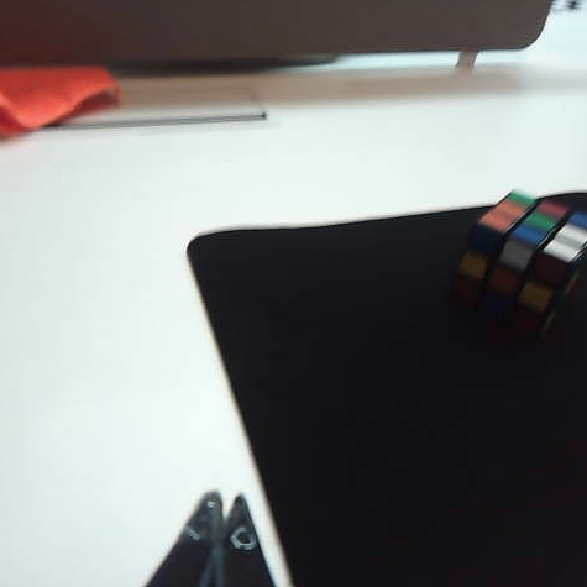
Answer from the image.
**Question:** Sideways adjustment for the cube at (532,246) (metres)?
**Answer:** 0.144 right

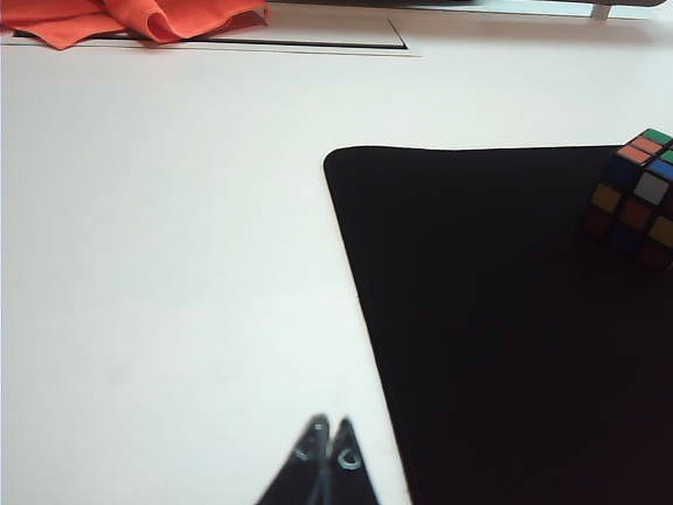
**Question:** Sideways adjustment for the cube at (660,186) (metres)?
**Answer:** 0.161 right

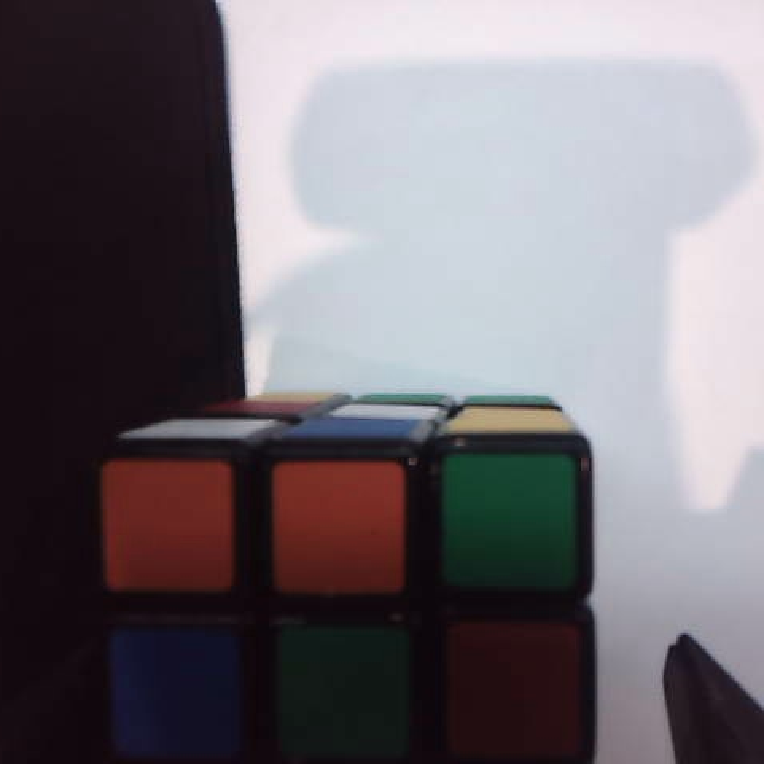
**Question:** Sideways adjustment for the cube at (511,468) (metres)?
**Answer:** 0.014 right

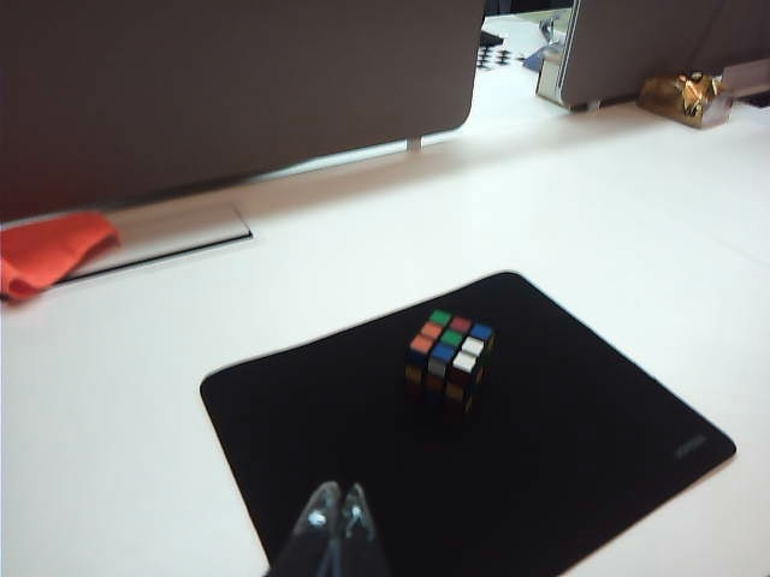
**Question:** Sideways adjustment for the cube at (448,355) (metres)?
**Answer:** 0.049 right

